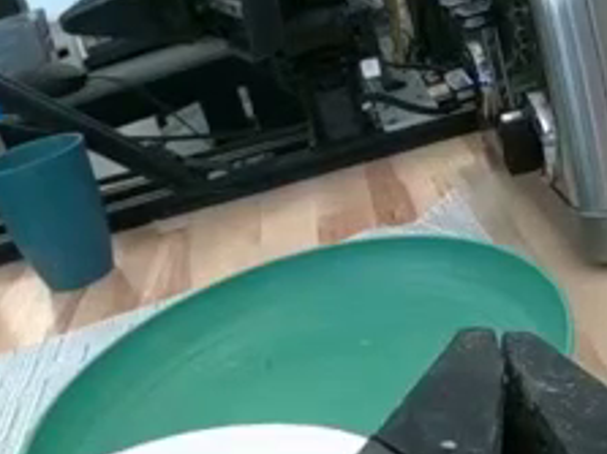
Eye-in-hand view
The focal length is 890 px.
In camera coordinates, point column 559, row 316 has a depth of 422 mm.
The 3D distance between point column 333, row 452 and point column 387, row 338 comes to 205 mm.
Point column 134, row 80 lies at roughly 1187 mm from the camera.
